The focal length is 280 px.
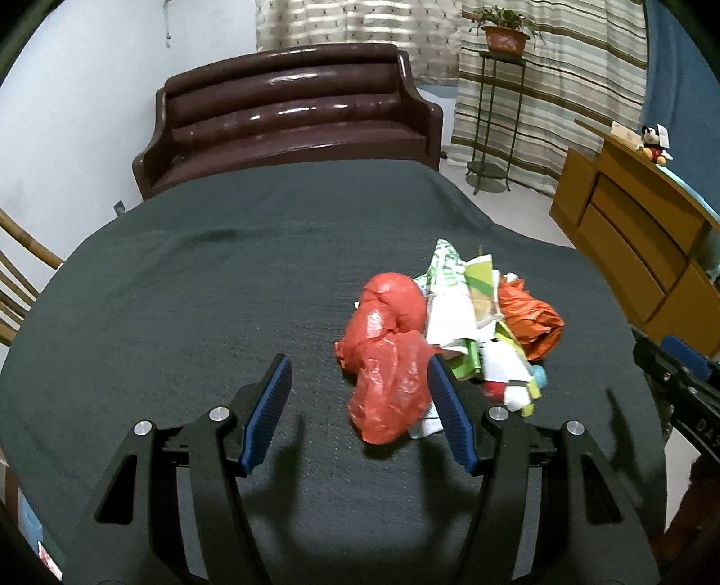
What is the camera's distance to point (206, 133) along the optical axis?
1419 millimetres

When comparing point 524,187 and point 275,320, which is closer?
point 275,320

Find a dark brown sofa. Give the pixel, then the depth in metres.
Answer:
[292,116], 1.525 metres

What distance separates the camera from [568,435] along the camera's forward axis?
0.184ft

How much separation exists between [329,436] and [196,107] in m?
2.12

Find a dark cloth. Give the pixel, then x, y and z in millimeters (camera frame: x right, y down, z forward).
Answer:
(202, 280), at (-142, -10, 220)

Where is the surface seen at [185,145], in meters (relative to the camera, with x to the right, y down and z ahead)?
(-1.190, -0.986, 1.407)

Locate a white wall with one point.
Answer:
(80, 99)

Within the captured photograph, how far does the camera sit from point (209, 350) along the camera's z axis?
170 mm

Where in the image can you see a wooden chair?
[17,288]

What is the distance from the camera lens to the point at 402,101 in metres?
1.58

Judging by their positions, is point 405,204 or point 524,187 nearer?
point 405,204

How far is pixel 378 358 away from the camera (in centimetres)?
12.6

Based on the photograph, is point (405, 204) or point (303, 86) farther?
point (303, 86)

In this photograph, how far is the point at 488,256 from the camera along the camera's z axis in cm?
15.6

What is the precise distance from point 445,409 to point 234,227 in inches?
10.35

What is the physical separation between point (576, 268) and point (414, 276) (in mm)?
179

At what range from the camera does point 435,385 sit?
0.333ft

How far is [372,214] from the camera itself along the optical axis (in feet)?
1.06

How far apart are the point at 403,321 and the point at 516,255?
0.531 feet

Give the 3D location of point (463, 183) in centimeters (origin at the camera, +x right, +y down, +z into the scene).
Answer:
(68.7, -72.6, 168.0)
